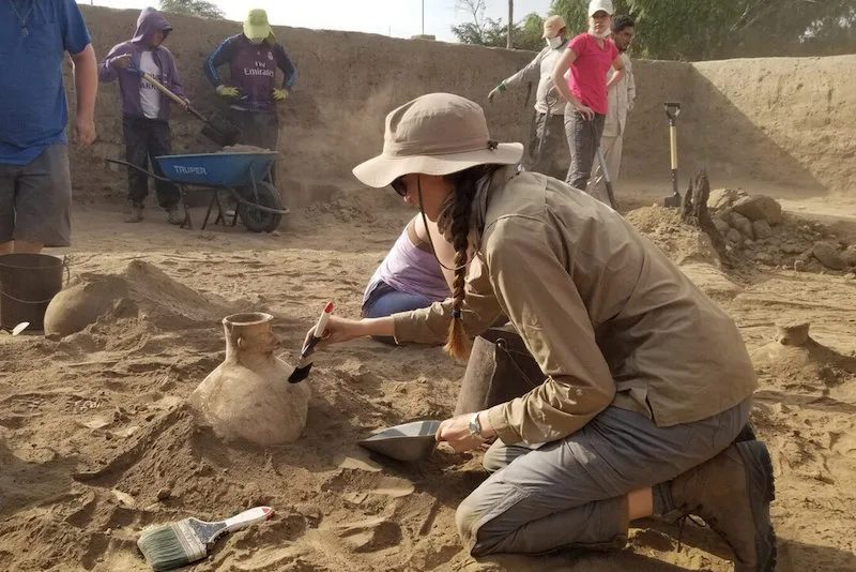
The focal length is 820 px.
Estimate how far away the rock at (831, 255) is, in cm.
706.2
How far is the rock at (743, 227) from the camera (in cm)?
764.5
